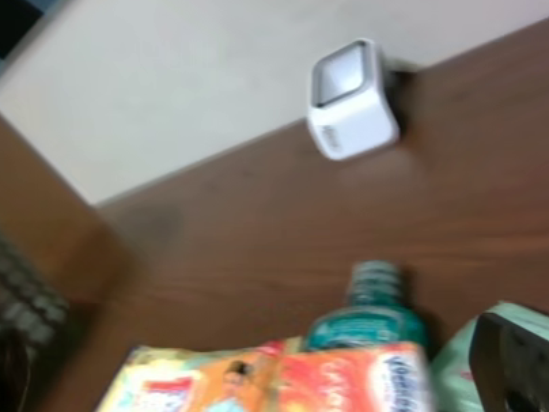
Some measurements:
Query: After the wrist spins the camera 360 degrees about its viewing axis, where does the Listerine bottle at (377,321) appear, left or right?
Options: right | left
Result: right
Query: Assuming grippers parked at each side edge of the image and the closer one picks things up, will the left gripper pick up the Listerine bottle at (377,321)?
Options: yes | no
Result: no
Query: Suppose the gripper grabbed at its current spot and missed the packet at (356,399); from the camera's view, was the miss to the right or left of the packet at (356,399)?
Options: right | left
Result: left
